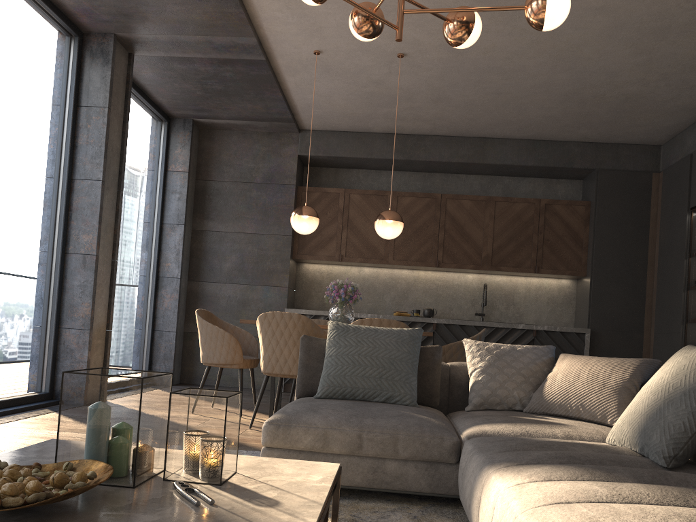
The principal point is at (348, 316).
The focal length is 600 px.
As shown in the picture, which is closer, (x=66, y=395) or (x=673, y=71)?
(x=66, y=395)

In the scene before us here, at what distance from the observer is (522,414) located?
291 cm

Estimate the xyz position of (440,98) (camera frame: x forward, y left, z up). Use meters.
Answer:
(5.82, -0.90, 2.11)

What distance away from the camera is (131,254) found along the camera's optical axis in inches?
241

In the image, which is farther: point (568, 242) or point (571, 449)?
point (568, 242)

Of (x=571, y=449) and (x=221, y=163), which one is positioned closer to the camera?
(x=571, y=449)

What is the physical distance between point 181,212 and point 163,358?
165 centimetres

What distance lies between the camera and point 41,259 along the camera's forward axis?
4568mm

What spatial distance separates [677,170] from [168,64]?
5.16 meters

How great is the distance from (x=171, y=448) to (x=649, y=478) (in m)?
1.27

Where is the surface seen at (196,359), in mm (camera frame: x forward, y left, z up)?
(6999, 1771, -512)

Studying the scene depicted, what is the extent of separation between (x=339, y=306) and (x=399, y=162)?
286 centimetres

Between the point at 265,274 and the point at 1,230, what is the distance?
321 cm

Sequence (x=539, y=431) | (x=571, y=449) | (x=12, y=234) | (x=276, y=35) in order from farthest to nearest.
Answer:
(x=276, y=35) > (x=12, y=234) > (x=539, y=431) > (x=571, y=449)

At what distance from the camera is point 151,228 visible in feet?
21.6

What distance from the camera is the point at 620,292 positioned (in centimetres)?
665

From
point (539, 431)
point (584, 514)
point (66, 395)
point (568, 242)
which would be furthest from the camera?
point (568, 242)

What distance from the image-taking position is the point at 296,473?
167 cm

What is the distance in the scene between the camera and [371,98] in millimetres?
5958

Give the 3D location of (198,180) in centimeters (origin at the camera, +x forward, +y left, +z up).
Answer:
(707, 176, 160)

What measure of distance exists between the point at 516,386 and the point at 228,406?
1.96 metres

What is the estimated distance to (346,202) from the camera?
7.07 m

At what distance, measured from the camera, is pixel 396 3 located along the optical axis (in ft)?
13.8
